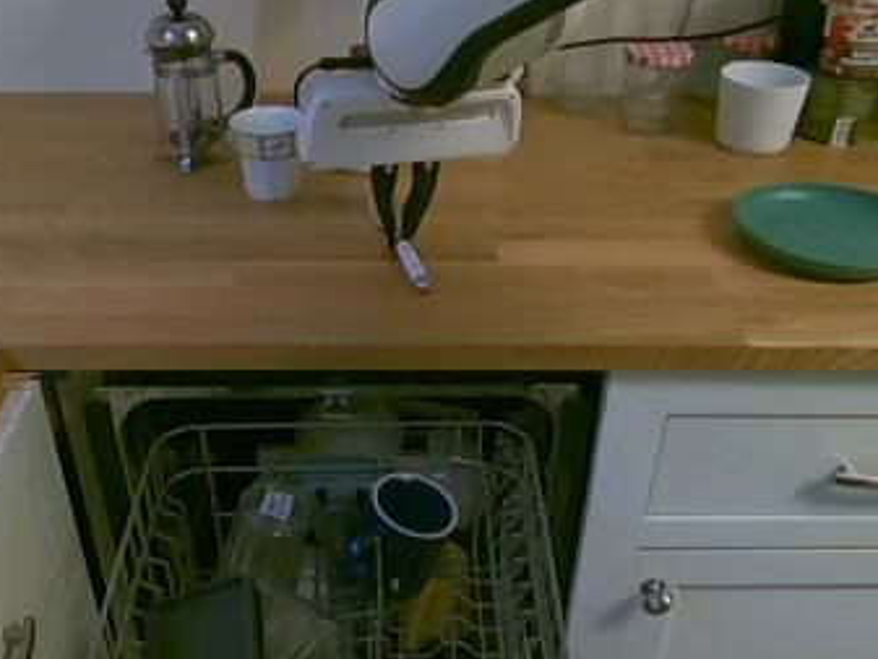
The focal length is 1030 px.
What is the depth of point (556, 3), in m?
0.630
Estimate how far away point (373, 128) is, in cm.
89.2
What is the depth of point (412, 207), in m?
0.972
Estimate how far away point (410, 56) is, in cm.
70.0
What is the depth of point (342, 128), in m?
0.885
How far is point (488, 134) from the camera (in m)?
0.923
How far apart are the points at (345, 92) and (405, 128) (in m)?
0.067
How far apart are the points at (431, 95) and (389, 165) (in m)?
0.215
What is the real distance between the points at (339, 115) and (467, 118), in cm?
11.6
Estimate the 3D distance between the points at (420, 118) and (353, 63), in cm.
7.8
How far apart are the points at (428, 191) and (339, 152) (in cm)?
10.3
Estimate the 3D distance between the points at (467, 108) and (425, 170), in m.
0.070
